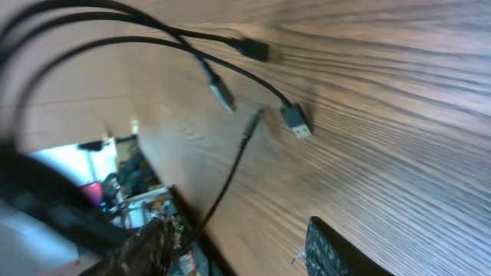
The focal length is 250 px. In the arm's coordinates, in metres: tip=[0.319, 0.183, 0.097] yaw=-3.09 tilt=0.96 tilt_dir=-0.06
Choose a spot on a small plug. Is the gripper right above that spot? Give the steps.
Small plug: pixel (292, 113)
Going straight down, the gripper lands at: (387, 160)
Gap right in the image ≈ -0.074 m
Gap up in the image ≈ 0.016 m
Image right, in the arm's axes = (cos(yaw), sin(yaw)) = (cos(-3.09), sin(-3.09)) = (-0.999, -0.052)
Image up, in the arm's axes = (-sin(yaw), cos(yaw)) = (0.052, -0.999)
Move = gap right × image right + gap up × image up = -0.074 × (-0.999, -0.052) + 0.016 × (0.052, -0.999) = (0.075, -0.012) m
New position = tip + move = (0.319, 0.183) + (0.075, -0.012) = (0.394, 0.171) m
Length of the move = √(0.075² + (-0.012)²) = 0.076 m
Lined up (within 0.02 m)? 0.076 ≥ 0.02, so no
